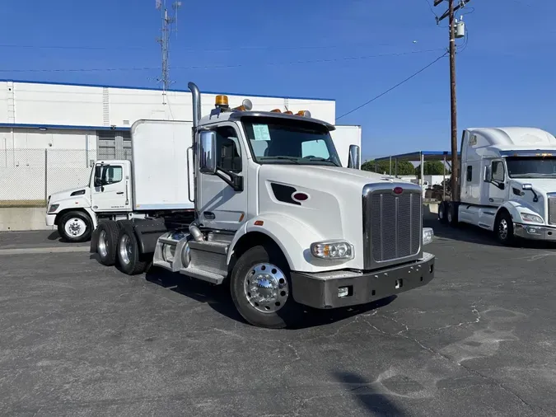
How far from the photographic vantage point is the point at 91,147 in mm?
27172

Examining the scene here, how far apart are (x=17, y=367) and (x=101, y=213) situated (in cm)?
959

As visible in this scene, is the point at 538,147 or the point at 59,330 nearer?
the point at 59,330

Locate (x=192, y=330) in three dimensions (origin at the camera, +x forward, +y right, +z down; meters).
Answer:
(5.26, -0.97, 1.39)

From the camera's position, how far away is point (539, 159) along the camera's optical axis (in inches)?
504

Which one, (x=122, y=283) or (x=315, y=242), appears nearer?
(x=315, y=242)

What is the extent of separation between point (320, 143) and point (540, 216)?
799 centimetres

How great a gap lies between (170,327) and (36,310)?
6.81 feet

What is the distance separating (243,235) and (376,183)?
162 centimetres

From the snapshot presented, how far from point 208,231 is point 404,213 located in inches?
111

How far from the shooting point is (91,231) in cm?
1340

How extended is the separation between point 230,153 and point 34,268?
568 centimetres

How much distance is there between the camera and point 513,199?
41.3 ft

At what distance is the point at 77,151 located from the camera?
1988cm

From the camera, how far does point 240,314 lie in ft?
18.4

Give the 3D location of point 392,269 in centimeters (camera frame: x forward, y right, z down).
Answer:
(501, 124, 65)

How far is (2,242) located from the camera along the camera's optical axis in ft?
43.9

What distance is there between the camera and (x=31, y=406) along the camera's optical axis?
349 centimetres

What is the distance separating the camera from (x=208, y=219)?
655 centimetres

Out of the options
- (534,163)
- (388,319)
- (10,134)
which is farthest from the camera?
(10,134)

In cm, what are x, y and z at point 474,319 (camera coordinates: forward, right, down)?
(569, 241, 136)

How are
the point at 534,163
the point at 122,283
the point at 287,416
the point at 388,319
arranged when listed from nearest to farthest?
the point at 287,416
the point at 388,319
the point at 122,283
the point at 534,163
